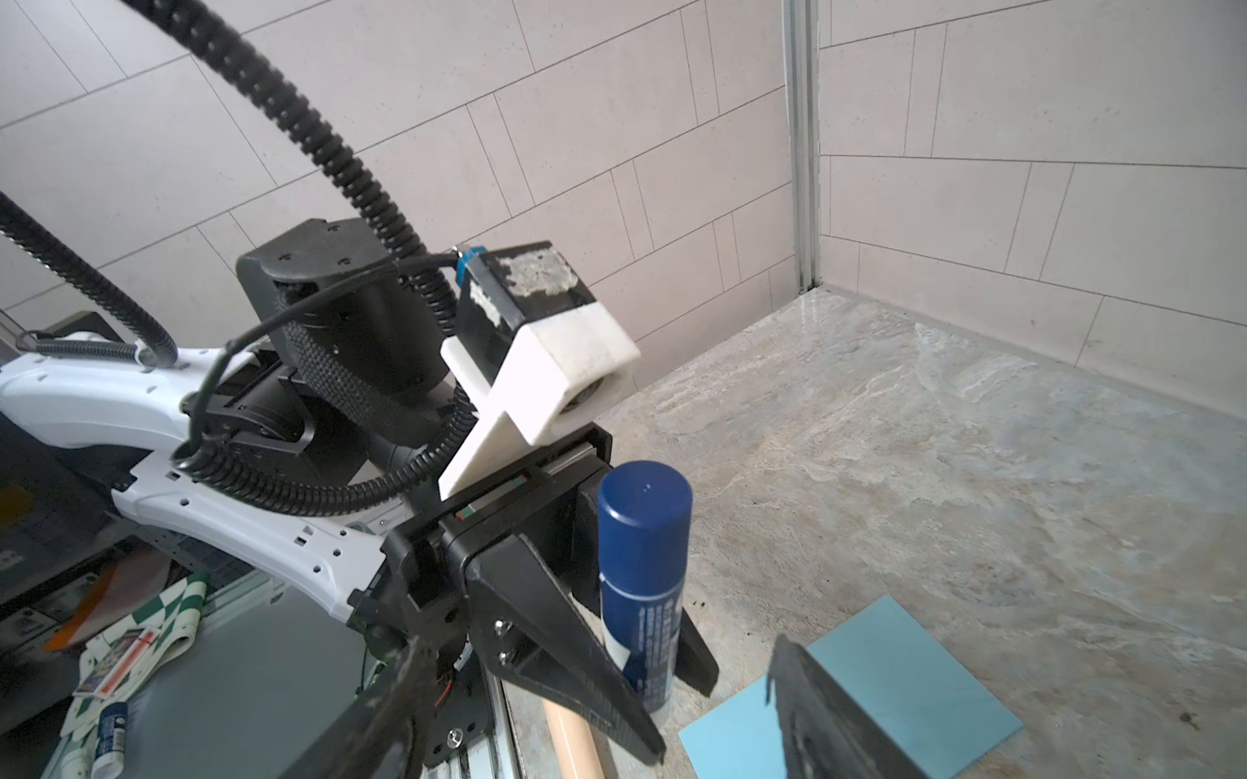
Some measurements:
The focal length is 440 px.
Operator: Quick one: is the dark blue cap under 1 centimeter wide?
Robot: No.
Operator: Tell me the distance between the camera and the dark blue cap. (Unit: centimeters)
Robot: 11.3 centimeters.
